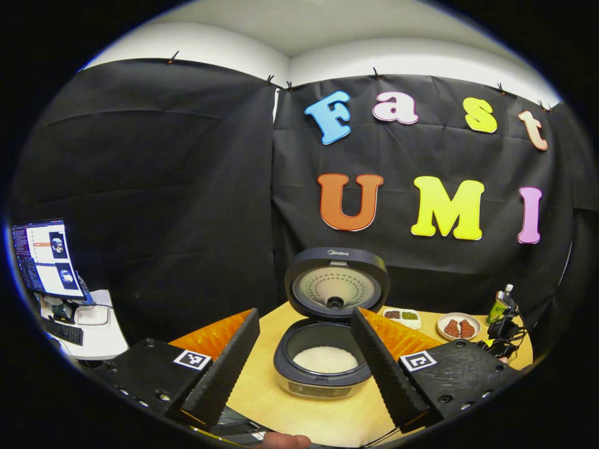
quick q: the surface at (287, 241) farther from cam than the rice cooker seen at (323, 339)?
yes
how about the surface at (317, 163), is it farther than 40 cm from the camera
yes
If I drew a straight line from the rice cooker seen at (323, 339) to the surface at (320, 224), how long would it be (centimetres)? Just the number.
61.5
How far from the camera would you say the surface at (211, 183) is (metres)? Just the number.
0.794
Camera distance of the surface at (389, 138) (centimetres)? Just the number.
75.9
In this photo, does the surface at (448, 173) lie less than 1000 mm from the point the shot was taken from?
yes
